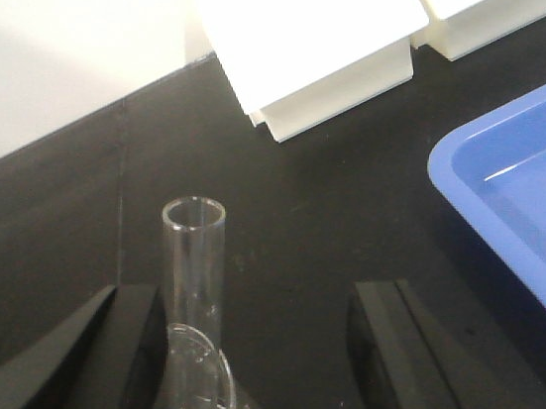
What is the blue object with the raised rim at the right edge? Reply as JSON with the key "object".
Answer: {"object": "tray"}
Please give distance of pixel column 521, row 284 from the test tube at pixel column 194, row 262. Use mm.
Answer: About 193 millimeters.
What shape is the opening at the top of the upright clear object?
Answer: Round, like a ring
distance from camera to the test tube at pixel column 194, row 262 (mm)?
Answer: Estimated at 138 millimeters.
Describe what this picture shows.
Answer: A clear tube stands upright on a dark surface between two dark gripper fingers, with white objects at the top and part of a blue tray on the right.
Depth of pixel column 186, row 249 from the viewer (mm)?
Answer: Close to 136 millimeters.
